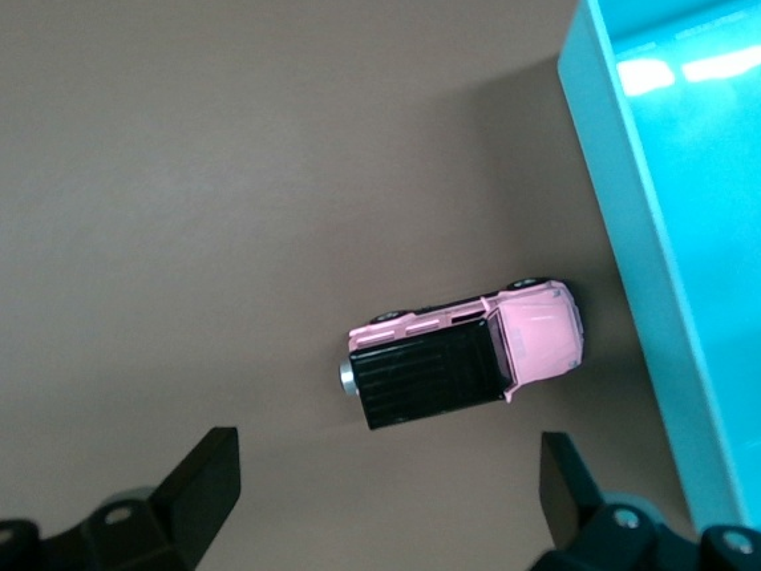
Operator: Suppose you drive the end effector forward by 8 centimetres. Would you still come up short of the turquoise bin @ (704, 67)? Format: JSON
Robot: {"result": true}
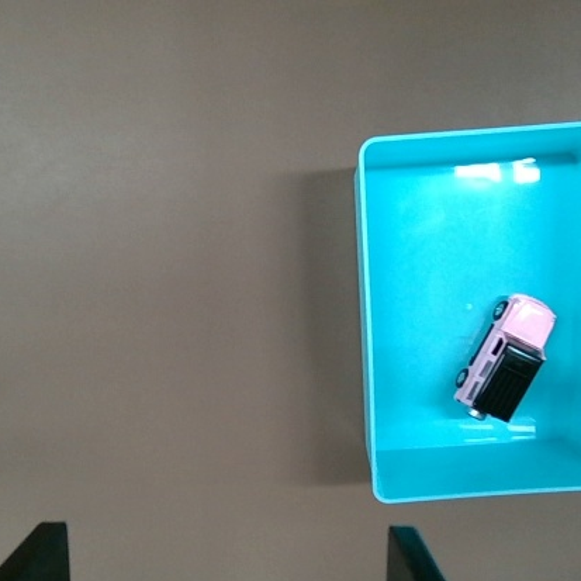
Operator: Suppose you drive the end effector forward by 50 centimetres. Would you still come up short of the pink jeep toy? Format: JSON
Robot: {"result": false}
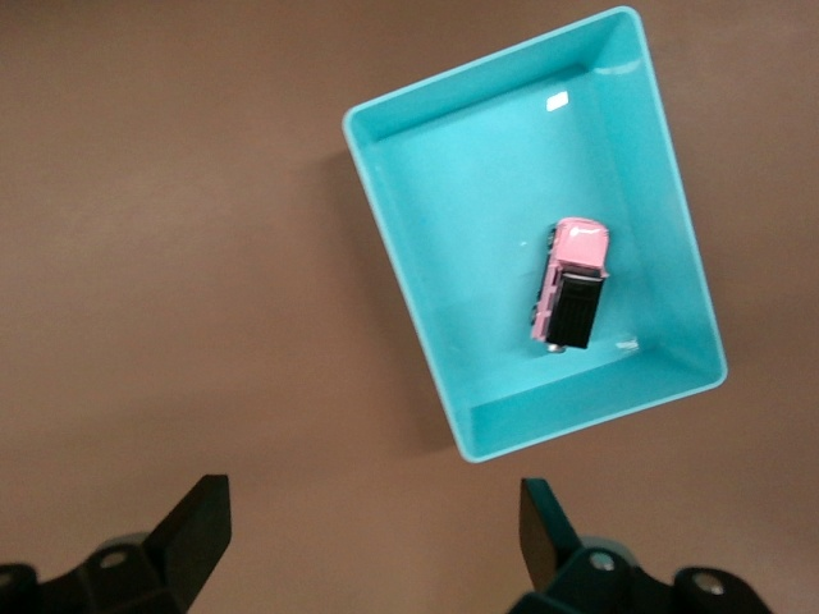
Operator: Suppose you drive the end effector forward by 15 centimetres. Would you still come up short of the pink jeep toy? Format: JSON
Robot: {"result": true}
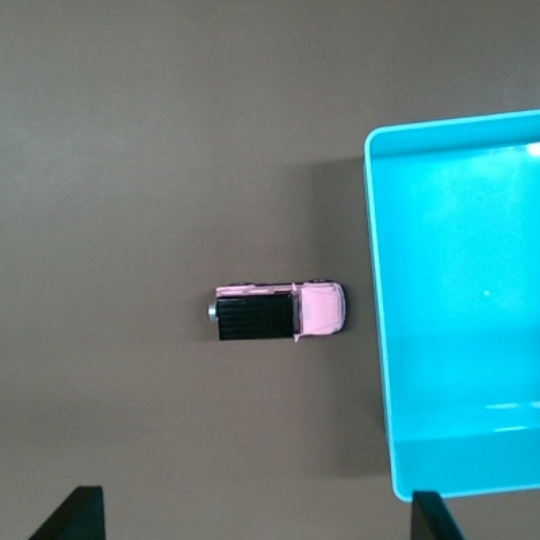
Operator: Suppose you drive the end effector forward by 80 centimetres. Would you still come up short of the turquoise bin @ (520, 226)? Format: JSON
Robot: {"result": false}
